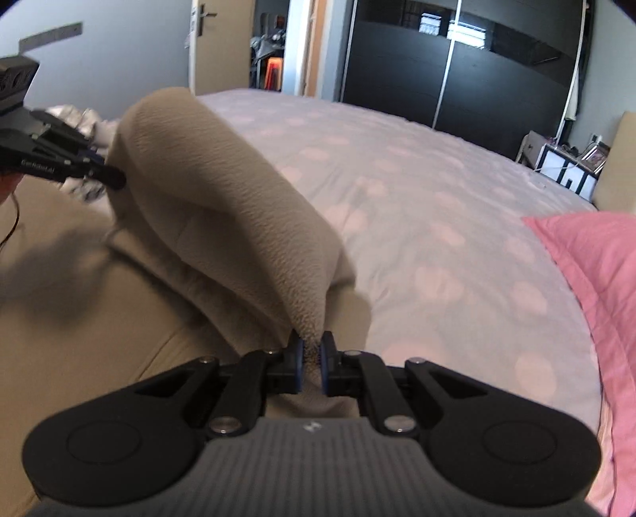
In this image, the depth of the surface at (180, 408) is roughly 6cm.
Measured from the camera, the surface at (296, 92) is 322cm away.
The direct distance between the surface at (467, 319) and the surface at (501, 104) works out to 202cm.
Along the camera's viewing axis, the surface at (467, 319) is 33cm out.
